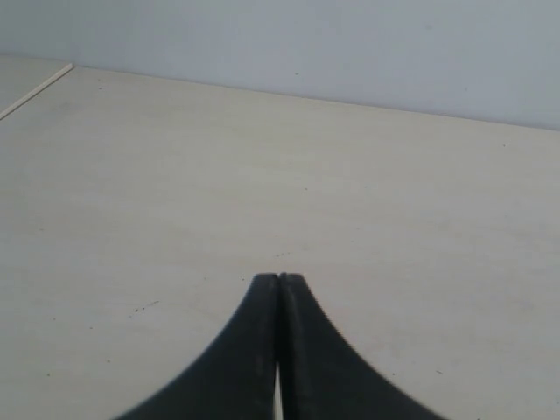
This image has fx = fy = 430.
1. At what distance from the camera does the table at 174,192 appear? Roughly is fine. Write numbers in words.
Forty-four centimetres
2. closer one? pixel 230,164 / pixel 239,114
Pixel 230,164
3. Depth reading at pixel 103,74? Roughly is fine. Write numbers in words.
Sixty-eight centimetres
